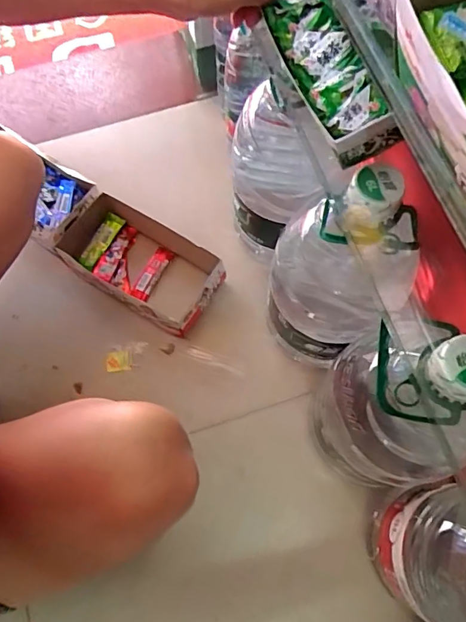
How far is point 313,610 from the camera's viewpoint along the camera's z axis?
627 mm

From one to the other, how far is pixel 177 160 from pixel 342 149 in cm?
53.8

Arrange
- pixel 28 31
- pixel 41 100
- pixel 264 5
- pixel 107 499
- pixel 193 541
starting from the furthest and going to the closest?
pixel 28 31
pixel 41 100
pixel 193 541
pixel 264 5
pixel 107 499

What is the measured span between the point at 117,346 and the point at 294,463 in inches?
12.62

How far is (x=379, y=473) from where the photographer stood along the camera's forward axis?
0.533 meters

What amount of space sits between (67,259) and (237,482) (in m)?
0.425

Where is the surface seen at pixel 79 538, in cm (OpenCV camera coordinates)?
(-10.5, 15.6, 32.8)

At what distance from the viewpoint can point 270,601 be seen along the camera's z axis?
64.4cm

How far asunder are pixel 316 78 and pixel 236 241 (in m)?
0.394

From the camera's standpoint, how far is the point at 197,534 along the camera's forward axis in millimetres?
656

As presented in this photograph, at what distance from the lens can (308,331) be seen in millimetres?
602

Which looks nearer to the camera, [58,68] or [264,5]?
[264,5]

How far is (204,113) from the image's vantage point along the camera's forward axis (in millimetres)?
924

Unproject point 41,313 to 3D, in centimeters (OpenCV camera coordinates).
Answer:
(-31.3, 0.4, 78.3)

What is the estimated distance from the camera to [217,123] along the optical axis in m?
0.907

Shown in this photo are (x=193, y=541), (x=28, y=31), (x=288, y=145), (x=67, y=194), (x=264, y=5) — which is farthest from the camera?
(x=28, y=31)

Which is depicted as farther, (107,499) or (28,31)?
(28,31)

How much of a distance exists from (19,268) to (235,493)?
50.1cm

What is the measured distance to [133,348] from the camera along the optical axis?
75.3 cm

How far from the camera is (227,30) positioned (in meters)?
0.741

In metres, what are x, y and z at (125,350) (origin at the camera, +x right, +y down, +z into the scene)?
(-0.169, 0.061, 0.751)

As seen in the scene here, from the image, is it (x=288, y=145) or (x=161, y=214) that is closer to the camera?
(x=288, y=145)

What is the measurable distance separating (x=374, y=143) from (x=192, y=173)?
513 mm
